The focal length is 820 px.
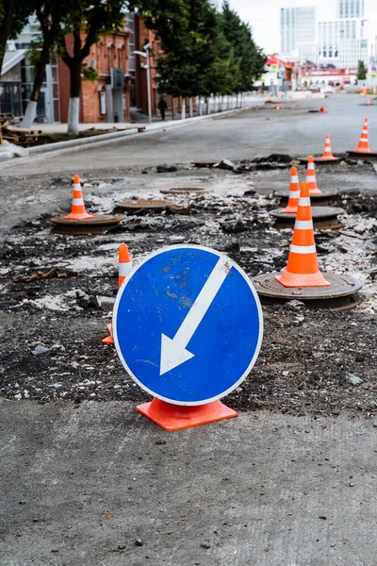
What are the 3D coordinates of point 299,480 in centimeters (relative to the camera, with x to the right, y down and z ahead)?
(51, 90, 373)

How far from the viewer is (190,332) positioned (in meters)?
4.18

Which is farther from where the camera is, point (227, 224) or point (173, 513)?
point (227, 224)

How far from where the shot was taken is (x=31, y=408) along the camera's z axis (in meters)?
4.74

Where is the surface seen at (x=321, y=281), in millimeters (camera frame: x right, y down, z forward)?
(1185, -13, 7254)

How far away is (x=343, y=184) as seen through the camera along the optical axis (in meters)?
15.7

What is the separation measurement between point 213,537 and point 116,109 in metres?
57.5

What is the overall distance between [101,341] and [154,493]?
8.06 ft

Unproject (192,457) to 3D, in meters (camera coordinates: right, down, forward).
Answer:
(0.02, 0.86, 4.02)

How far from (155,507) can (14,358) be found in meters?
2.44

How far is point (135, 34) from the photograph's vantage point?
70.0 meters

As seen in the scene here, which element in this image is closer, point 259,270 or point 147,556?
point 147,556

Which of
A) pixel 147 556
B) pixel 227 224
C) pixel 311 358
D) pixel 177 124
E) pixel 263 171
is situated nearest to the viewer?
pixel 147 556

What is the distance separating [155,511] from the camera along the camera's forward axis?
11.5ft

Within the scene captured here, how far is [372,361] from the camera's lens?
212 inches

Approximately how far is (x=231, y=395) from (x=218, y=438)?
64 centimetres

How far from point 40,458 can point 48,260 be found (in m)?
5.39

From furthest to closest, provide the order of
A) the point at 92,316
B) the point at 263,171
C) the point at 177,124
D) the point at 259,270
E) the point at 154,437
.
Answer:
the point at 177,124 → the point at 263,171 → the point at 259,270 → the point at 92,316 → the point at 154,437

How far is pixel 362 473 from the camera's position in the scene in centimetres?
379

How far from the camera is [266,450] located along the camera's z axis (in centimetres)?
407

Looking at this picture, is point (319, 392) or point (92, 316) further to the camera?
point (92, 316)

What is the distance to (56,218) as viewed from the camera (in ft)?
37.8

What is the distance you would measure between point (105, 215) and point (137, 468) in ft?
27.0
